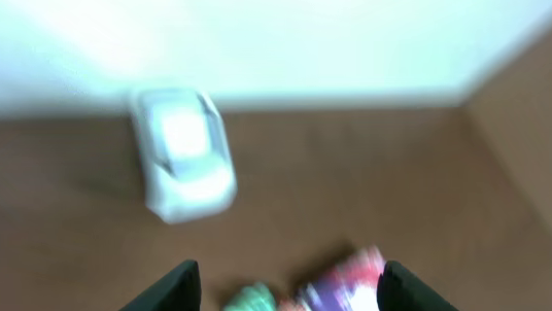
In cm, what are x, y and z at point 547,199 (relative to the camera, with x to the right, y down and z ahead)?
(61.4, 9.9, 72.6)

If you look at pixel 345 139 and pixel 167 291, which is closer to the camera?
pixel 167 291

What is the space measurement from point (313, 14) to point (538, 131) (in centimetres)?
62.2

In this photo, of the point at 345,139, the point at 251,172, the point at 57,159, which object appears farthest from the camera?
the point at 345,139

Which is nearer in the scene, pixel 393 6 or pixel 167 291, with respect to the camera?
pixel 167 291

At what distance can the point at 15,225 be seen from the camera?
329mm

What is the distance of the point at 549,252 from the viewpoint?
0.684 meters

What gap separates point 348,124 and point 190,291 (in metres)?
0.569

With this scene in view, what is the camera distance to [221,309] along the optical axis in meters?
0.365

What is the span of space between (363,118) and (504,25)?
34.1 cm

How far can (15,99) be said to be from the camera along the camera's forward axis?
1.219 ft

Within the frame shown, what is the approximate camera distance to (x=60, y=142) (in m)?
0.388

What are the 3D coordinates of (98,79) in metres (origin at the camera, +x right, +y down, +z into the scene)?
(-0.205, -0.087, 0.393)

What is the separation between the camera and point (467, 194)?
26.46 inches

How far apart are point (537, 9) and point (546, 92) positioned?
174mm

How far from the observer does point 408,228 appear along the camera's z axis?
55.1 centimetres

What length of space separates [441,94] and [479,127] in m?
0.128

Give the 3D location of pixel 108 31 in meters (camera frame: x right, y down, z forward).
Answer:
(-0.168, -0.125, 0.342)

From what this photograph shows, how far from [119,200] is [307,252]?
242 millimetres

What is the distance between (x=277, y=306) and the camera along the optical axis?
1.277ft

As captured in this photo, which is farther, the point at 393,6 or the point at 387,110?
the point at 387,110

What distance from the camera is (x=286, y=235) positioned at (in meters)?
0.448

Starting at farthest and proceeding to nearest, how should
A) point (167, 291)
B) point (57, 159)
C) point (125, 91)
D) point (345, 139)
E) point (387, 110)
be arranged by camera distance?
point (387, 110) > point (345, 139) > point (125, 91) > point (57, 159) > point (167, 291)
